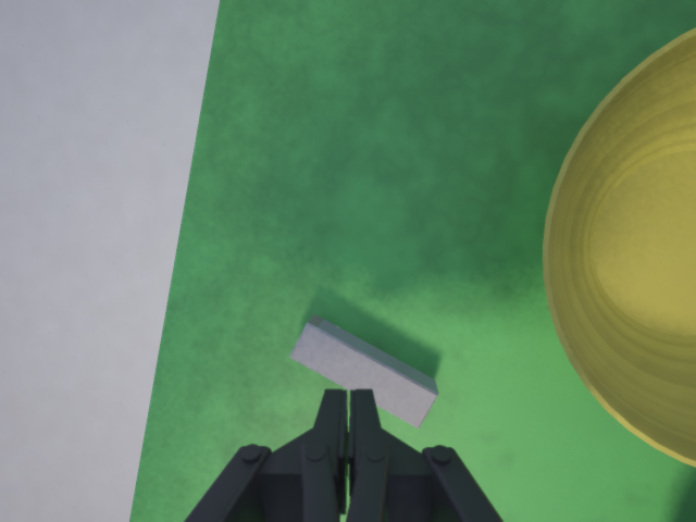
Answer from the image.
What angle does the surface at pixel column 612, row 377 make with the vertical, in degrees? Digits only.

33

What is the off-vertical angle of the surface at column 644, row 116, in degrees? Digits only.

38

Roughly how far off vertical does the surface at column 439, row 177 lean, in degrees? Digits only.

90

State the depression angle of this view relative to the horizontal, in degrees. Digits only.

82

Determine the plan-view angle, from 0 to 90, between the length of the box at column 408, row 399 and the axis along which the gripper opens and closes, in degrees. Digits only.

28

